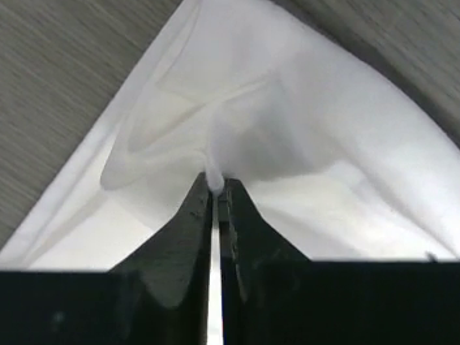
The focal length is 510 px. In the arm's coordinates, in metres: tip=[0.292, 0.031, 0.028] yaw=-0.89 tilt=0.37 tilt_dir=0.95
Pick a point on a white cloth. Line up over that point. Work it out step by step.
White cloth: pixel (243, 94)
Going straight down, the gripper lands at: (223, 166)
Gap right in the picture ≈ 0.006 m
Gap up in the picture ≈ 0.025 m
Picture right, in the arm's axes = (cos(yaw), sin(yaw)) = (cos(-0.89), sin(-0.89)) = (0.629, -0.777)
Picture up, in the arm's axes = (-sin(yaw), cos(yaw)) = (0.777, 0.629)
Move = gap right * picture right + gap up * picture up = 0.006 * (0.629, -0.777) + 0.025 * (0.777, 0.629) = (0.023, 0.011) m
New position = tip + move = (0.292, 0.031) + (0.023, 0.011) = (0.315, 0.042) m
Distance to move = sqrt(0.023^2 + 0.011^2) = 0.025 m
Lined up before moving (within 0.02 m)? 0.025 >= 0.02, so no
